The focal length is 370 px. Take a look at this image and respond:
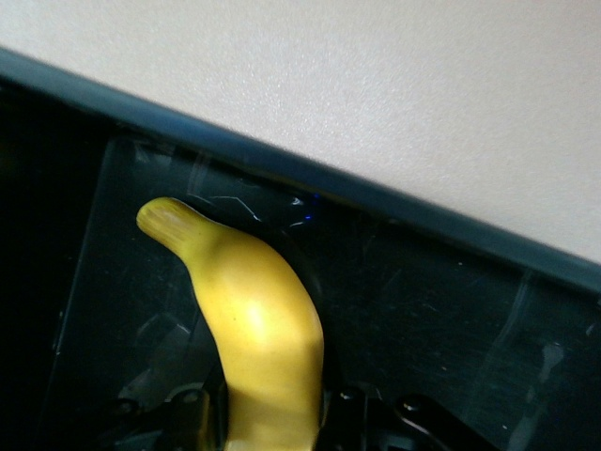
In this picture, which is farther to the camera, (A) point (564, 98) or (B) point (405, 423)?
(A) point (564, 98)

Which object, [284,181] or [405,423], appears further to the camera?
[284,181]

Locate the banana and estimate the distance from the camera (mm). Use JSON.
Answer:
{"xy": [252, 320], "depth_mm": 119}

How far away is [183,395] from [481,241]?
129 millimetres

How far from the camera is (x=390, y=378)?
0.166m

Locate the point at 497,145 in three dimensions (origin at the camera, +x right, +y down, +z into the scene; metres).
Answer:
(0.080, -0.035, 0.149)

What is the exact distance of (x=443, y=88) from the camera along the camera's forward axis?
0.478ft

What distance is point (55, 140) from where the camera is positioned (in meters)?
0.150

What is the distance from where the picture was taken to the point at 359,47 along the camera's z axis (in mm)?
145

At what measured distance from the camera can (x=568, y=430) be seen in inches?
6.55

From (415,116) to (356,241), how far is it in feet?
0.186

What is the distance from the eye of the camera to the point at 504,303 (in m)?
0.158

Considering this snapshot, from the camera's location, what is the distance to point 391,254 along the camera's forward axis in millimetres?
156

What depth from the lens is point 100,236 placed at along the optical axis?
0.160 m

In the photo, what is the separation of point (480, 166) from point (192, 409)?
0.140 metres

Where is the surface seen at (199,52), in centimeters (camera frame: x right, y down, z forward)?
(-4.2, -7.3, 14.8)

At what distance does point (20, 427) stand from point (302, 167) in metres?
0.175
